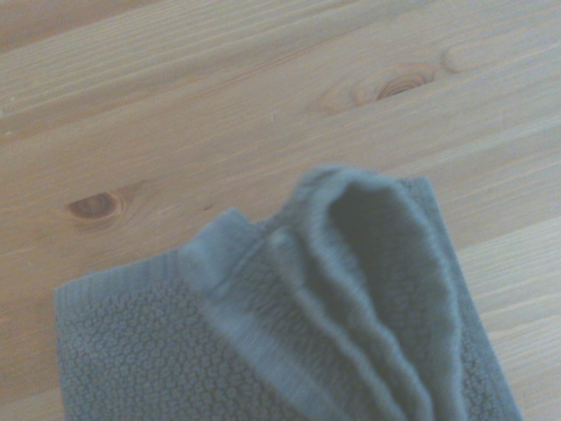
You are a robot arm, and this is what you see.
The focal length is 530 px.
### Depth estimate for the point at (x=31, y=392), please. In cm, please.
26.8

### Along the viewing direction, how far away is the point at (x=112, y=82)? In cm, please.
31.3

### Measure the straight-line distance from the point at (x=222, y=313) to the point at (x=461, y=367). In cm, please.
11.6

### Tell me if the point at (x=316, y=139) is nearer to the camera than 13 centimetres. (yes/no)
No.

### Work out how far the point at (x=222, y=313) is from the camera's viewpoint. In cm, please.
26.0

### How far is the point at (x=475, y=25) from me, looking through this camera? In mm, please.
308

